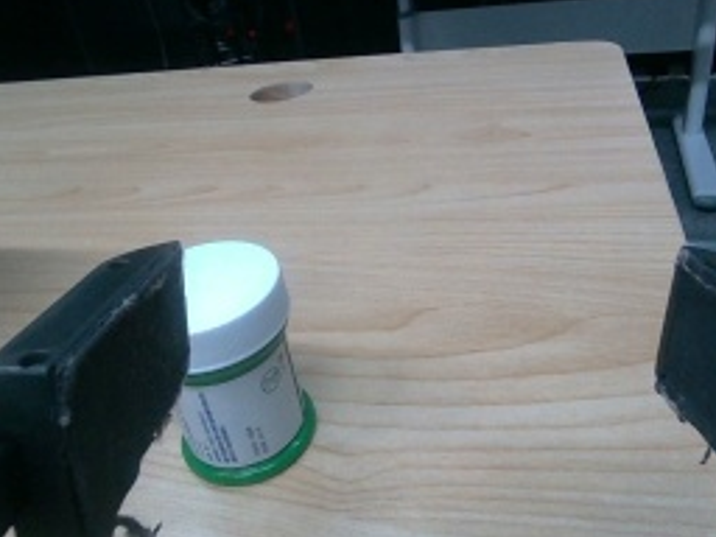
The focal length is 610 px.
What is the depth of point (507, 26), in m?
1.638
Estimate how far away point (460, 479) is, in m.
0.159
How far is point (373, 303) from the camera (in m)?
0.228
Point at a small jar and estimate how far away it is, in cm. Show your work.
Location: (247, 406)
Edge pixels: (247, 244), (247, 482)
Span in the image = 482 - 244 = 238 px
Actual span ≈ 6.4 cm
Distance = focal length * actual span / span in the image = 610 * 6.4 / 238 = 16.4 cm
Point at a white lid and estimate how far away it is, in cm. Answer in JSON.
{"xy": [239, 300], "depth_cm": 14.5}
